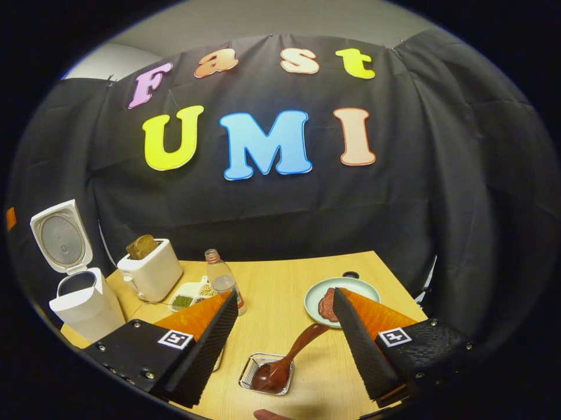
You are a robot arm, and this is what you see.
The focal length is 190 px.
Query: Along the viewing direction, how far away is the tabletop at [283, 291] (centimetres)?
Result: 51.6 cm
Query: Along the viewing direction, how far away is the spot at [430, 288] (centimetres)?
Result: 62.8 cm
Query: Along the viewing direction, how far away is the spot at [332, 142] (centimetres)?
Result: 73.3 cm
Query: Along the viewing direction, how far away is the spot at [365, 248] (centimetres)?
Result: 80.5 cm
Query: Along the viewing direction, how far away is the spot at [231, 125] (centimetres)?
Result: 72.6 cm
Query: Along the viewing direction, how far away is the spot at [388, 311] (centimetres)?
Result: 9.0 cm
